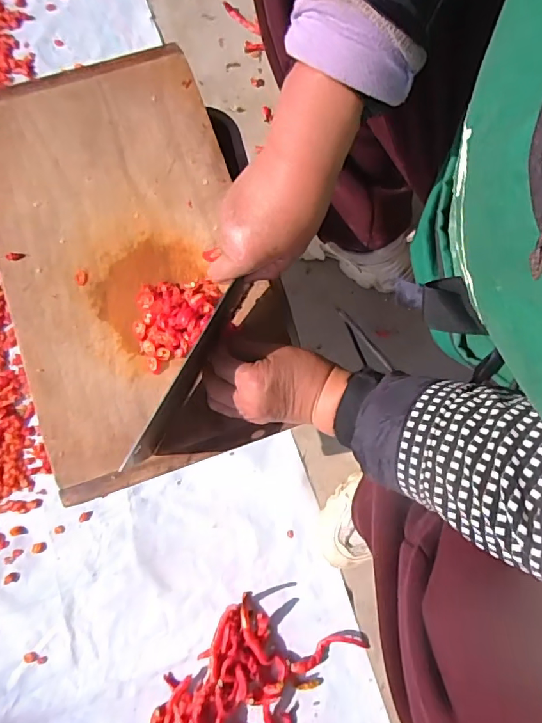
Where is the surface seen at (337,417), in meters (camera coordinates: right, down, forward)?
(0.055, 0.045, 0.387)

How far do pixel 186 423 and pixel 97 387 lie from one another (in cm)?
9.4

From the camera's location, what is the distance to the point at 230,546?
0.677 metres

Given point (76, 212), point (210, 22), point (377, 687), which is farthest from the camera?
point (210, 22)

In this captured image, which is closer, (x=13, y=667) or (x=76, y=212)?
(x=76, y=212)

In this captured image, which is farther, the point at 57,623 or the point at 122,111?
the point at 57,623

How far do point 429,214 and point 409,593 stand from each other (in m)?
0.285

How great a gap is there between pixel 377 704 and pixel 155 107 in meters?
0.785

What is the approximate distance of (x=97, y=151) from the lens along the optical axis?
510 mm

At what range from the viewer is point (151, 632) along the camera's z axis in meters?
0.667

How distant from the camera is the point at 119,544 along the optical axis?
676 millimetres

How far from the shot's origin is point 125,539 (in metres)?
0.675

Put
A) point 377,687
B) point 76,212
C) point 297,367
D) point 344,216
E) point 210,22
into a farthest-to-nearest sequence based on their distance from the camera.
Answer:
point 210,22
point 377,687
point 344,216
point 76,212
point 297,367

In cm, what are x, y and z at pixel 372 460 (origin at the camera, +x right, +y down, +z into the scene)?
(7.7, 7.3, 35.6)

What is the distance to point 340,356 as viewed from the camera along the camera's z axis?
735mm

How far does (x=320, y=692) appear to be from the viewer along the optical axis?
648 millimetres

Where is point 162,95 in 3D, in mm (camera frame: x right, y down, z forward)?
(-114, -283, 509)

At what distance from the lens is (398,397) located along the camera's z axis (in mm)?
357

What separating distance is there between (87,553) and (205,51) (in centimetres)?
81.1

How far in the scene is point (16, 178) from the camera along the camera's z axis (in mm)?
505

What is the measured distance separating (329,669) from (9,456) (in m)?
0.529

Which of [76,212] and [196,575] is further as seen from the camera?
[196,575]

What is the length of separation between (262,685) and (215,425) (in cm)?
39.7
